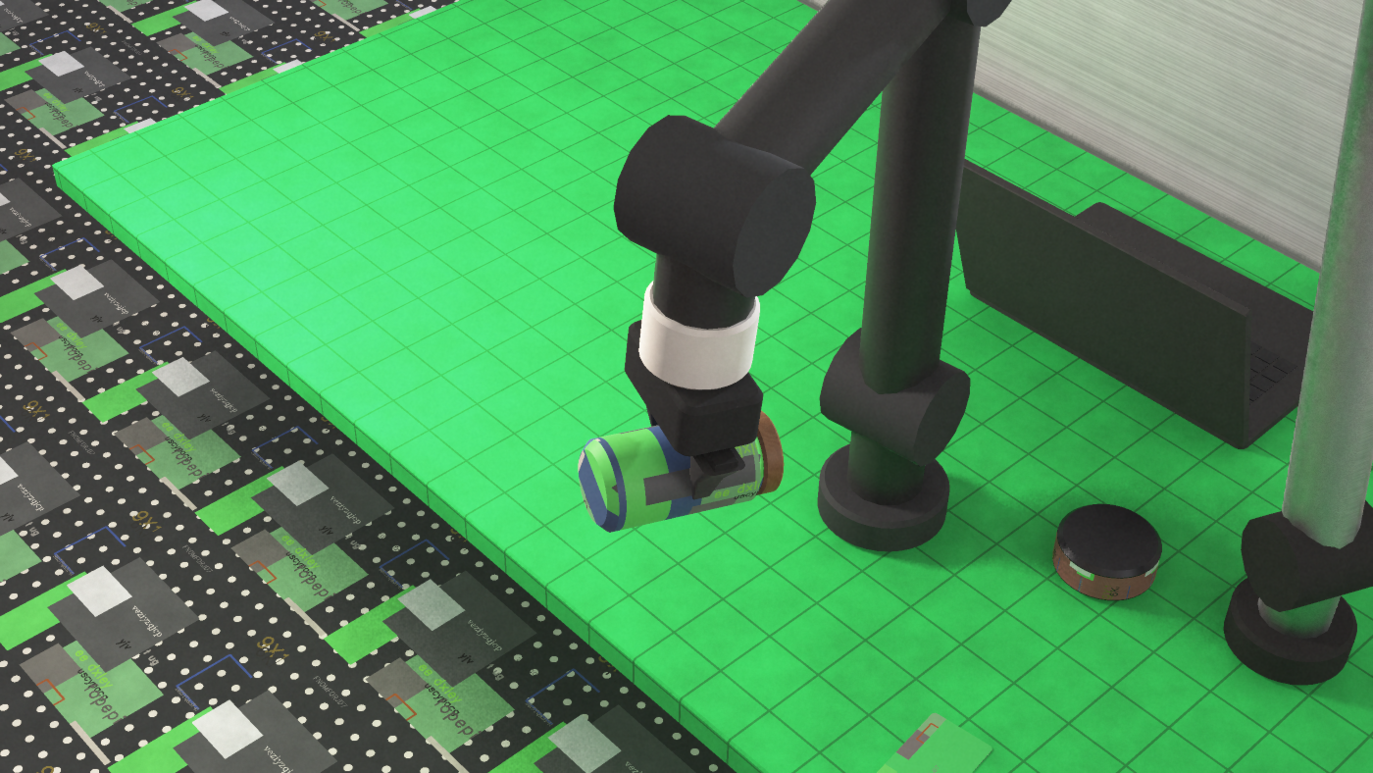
The depth of the spot at pixel x=483, y=151 is 6.6 ft.
The direct distance between the laptop seen at x=1136, y=306 and the can seen at x=1106, y=551 works out to 0.8 ft.
The can seen at x=1106, y=551 is at a depth of 5.0 ft.
Taking depth into account, the jar seen at x=661, y=477 and the spot at pixel x=483, y=151 are 2.8 ft apart.
